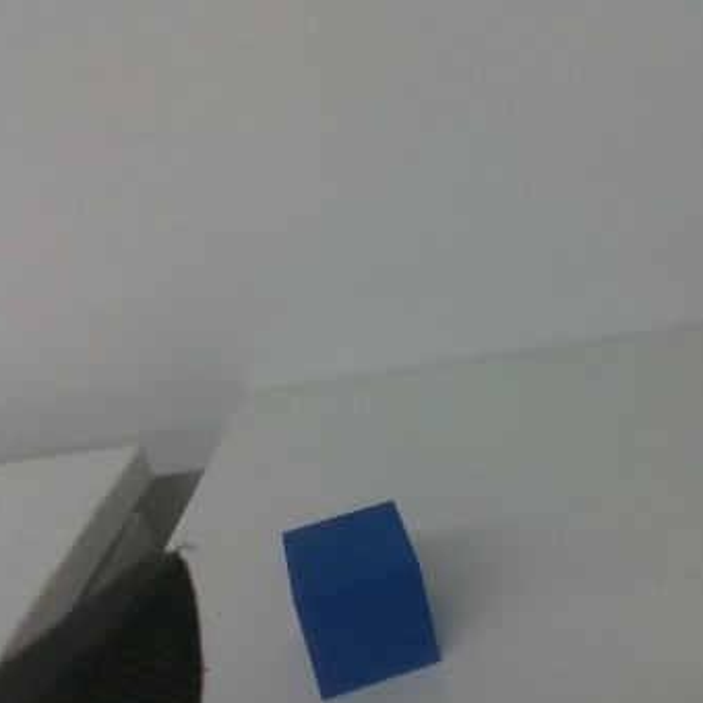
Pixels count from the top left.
Do I correct left or right to get aligned with the blue cube? Answer in a sentence.
=> From the hand's current position, the blue cube is to the left.
how far forward along the gripper's pointing direction is the blue cube relative to the finger tips
No need to be exact. Answer in a sentence.
=> The along-axis distance from the fingertips to the blue cube works out to 20 cm.
